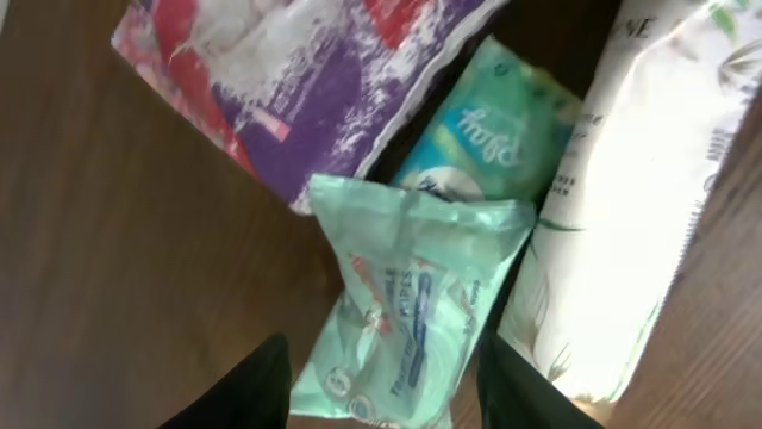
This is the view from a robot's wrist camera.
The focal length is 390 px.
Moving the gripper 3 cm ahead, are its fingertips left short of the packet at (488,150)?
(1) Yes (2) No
(1)
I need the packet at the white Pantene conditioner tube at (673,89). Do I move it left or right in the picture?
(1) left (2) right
(2)
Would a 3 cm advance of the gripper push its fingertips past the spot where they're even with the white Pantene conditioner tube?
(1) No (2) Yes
(1)
